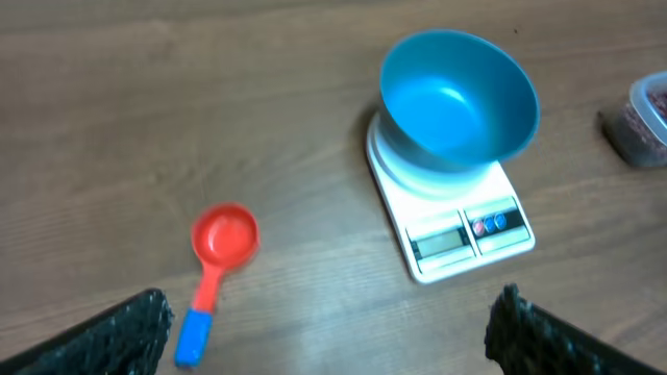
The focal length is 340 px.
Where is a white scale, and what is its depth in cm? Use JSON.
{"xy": [462, 227], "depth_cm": 37.0}
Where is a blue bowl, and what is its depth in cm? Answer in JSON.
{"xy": [460, 95], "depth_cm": 41.2}
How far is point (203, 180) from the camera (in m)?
0.380
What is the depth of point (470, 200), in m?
0.382
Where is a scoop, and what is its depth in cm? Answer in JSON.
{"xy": [225, 230], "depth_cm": 34.7}
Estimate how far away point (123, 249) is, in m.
0.340
